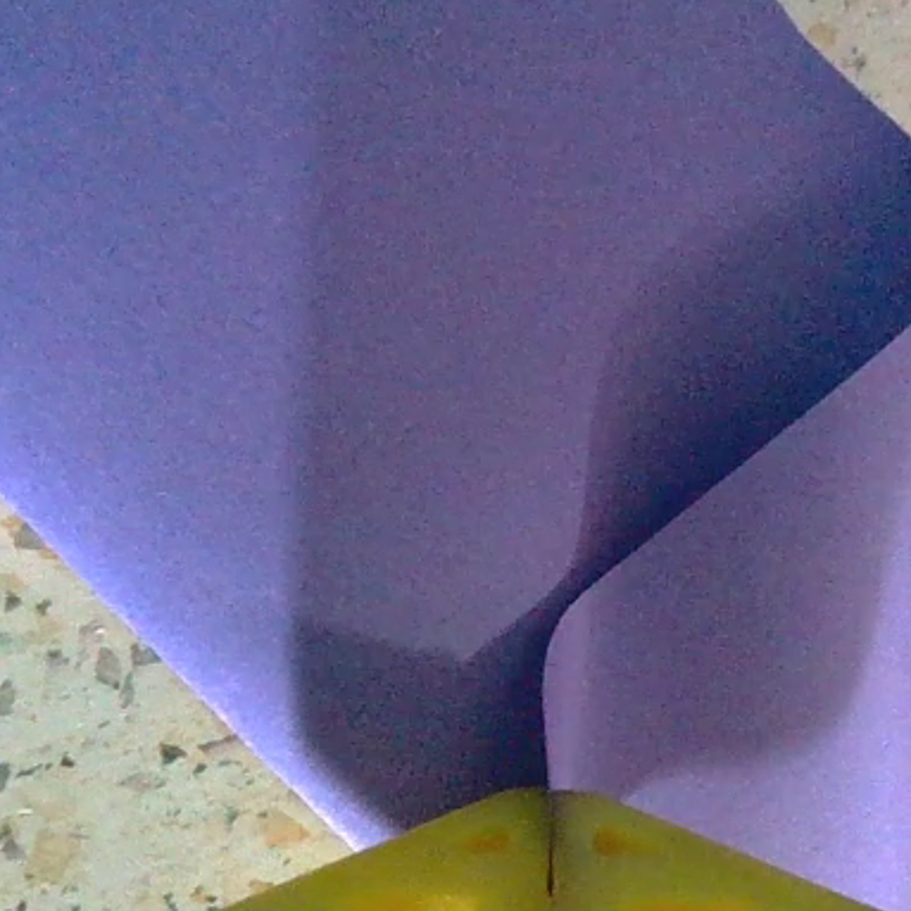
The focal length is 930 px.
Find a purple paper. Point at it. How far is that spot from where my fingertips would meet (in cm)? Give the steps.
Where the fingertips would meet: pixel (550, 843), depth ≈ 9.3 cm
Purple paper: pixel (360, 284), depth ≈ 9.1 cm
Forward = object depth - fingertip depth = 9.1 - 9.3 = -0.2 cm
Right of the fingertips ≈ -1.9 cm
Down from the fingertips ≈ -5.6 cm
Distance = √(forward² + right² + down²) = √((-0.2)² + (-1.9)² + (-5.6)²) = 5.9 cm
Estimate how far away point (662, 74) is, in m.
0.10
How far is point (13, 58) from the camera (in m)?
0.08
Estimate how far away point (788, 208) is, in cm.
10.4
